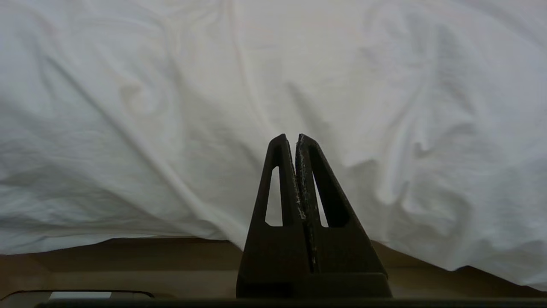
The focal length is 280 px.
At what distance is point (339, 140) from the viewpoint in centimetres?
27.7

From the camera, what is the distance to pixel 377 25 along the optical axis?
1.010 ft

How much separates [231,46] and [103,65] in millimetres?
131

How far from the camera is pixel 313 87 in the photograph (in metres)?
0.279

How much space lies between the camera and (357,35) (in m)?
0.303

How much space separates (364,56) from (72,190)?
35.9cm

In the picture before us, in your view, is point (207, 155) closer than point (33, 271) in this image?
Yes

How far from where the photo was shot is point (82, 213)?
0.338 m

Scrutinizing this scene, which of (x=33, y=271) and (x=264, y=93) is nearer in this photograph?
(x=264, y=93)

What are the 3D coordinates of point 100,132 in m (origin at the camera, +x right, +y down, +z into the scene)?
(-0.176, -0.023, 0.277)

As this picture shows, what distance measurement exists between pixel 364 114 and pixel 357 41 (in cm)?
8.3

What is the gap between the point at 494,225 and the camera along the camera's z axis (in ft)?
0.879

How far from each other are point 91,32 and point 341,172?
1.010ft

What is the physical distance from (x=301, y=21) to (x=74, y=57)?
0.242m

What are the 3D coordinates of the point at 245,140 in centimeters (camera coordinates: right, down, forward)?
(-2.8, -1.5, 26.8)

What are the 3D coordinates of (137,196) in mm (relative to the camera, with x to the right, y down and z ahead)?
(-152, 45, 307)

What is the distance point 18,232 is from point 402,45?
0.610 m

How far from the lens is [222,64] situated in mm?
287

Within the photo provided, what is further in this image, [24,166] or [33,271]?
[33,271]

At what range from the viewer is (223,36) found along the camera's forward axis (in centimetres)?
30.7

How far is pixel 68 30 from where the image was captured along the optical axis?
29.7cm
